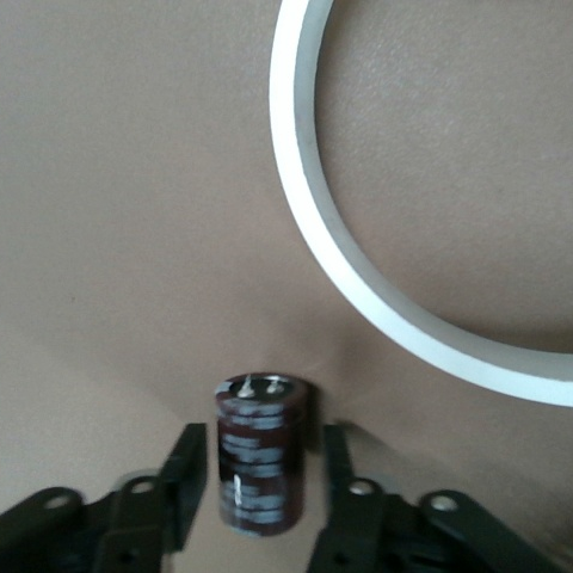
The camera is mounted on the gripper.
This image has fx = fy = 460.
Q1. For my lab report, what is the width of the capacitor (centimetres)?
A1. 2.7 cm.

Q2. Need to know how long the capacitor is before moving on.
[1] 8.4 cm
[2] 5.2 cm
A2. [2] 5.2 cm

